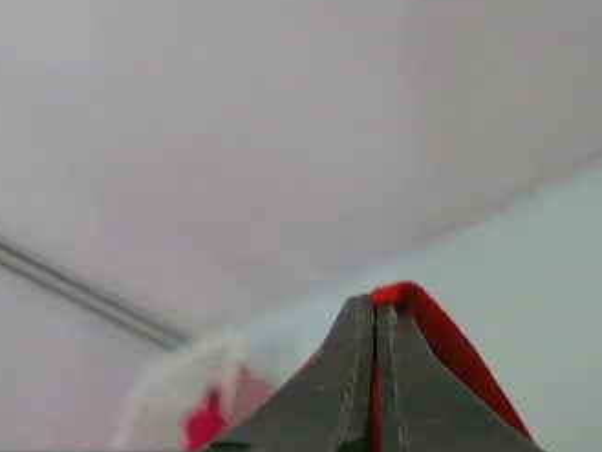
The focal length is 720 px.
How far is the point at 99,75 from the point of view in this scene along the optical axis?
2.326ft

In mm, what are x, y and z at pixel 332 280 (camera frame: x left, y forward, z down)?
(-40, 905, 70)

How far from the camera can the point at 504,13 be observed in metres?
0.610

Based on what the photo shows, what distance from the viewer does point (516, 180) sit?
29.37 inches

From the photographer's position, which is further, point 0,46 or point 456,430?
point 0,46

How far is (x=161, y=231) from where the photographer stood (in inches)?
34.13

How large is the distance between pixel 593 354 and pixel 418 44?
12.66 inches

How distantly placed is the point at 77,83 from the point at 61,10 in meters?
0.077

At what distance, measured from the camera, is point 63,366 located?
3.478 ft

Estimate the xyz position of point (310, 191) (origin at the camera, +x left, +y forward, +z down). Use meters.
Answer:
(-0.011, 0.790, -0.037)

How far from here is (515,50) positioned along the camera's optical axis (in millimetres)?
633

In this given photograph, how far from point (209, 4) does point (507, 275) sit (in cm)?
40.7

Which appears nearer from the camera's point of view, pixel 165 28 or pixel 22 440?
pixel 165 28

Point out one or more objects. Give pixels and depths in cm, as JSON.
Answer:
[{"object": "white basket", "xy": [178, 390], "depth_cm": 98.2}]

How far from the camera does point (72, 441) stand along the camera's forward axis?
101.8 cm

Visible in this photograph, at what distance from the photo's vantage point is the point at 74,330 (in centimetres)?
109.8

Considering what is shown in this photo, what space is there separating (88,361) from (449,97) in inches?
27.35
